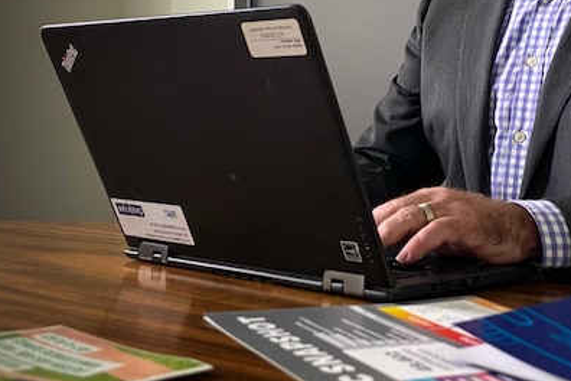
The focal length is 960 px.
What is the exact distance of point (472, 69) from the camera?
172 cm

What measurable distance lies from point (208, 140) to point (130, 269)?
0.21 metres

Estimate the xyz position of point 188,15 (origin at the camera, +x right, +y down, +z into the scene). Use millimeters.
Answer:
(-88, -160, 875)

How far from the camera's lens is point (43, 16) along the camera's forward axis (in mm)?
3254

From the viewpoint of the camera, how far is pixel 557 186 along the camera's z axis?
4.95 feet

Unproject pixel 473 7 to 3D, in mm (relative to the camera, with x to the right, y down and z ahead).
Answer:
(363, -352, 1810)

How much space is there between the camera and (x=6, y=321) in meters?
0.74

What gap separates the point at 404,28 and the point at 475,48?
1.27m

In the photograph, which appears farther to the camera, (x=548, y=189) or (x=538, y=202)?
(x=548, y=189)

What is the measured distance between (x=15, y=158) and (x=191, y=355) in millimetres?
2659

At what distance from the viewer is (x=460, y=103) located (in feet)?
5.64

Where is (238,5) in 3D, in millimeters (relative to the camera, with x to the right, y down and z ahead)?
(-163, -645, 3327)

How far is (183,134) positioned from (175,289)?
6.0 inches

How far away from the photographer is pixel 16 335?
64 cm

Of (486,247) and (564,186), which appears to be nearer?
(486,247)

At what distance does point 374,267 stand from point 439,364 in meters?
0.27

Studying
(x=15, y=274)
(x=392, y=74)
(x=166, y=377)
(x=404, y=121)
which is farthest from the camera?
(x=392, y=74)

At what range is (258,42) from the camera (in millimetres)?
828

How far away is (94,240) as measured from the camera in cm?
135

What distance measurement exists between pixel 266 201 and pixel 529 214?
31cm

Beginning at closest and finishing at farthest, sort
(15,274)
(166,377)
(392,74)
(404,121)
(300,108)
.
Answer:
1. (166,377)
2. (300,108)
3. (15,274)
4. (404,121)
5. (392,74)

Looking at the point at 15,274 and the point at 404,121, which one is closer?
the point at 15,274

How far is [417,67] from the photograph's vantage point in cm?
190
